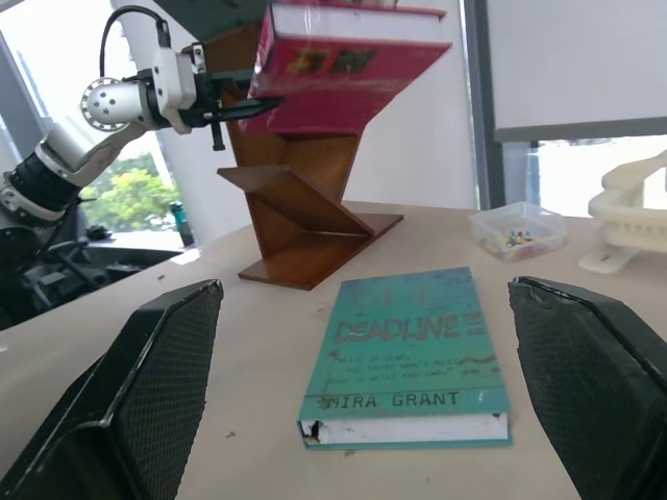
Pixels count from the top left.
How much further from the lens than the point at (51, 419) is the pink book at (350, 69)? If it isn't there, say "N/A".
The pink book at (350, 69) is farther from the camera than the point at (51, 419) by 32.6 cm.
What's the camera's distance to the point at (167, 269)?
The point at (167, 269) has a depth from the camera of 77.3 cm.
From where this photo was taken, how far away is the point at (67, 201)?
The point at (67, 201) sits 45.0 cm from the camera.
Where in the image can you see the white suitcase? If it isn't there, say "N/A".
N/A
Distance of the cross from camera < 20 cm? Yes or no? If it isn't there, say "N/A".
N/A
